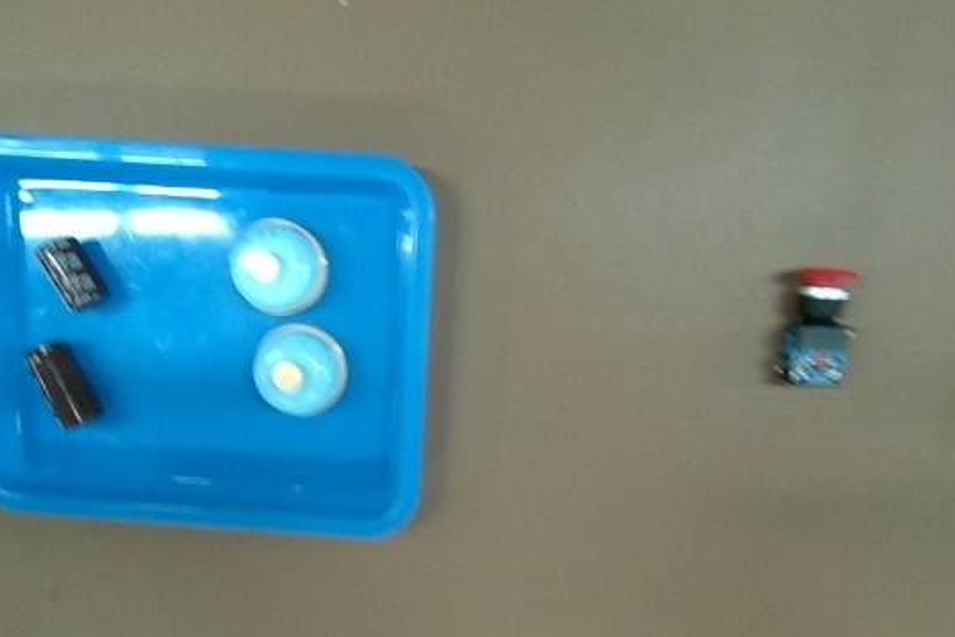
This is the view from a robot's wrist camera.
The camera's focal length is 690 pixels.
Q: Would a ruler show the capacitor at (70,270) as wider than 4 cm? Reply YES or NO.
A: NO.
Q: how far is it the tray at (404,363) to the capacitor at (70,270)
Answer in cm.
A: 23.8 cm.
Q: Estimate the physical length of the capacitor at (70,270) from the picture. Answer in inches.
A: 1.9 in.
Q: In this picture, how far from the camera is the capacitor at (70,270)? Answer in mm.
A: 470 mm.
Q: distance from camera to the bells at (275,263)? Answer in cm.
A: 44.9 cm.
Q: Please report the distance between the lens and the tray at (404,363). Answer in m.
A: 0.474 m.
